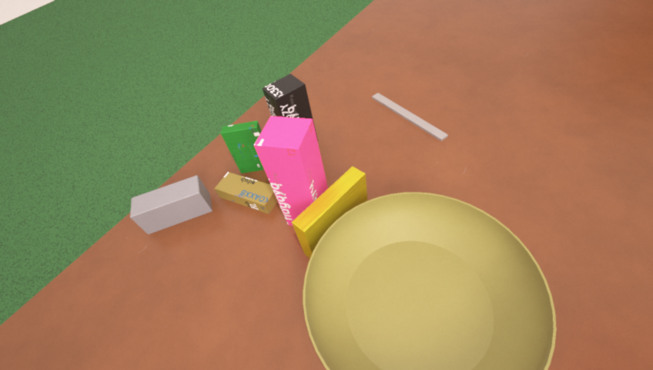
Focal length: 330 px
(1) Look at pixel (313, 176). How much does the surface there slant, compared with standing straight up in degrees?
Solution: 0
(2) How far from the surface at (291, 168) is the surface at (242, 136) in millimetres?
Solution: 120
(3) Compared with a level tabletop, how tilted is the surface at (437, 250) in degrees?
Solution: 0
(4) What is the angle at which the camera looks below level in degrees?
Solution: 49
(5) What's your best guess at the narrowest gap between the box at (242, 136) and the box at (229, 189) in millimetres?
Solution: 13
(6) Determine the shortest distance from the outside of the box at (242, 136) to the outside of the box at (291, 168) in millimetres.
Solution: 62
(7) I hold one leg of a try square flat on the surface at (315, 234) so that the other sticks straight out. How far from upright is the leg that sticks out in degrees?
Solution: 90
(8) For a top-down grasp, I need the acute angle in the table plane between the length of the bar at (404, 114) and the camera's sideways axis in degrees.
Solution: 54
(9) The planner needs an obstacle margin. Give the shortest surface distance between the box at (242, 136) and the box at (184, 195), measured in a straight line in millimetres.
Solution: 44
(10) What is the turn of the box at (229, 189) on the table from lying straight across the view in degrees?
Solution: 26
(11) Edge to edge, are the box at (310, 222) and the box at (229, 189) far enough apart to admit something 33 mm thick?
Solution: Yes.
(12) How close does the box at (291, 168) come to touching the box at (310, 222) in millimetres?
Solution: 4
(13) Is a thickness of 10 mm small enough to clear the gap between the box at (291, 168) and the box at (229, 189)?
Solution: Yes.
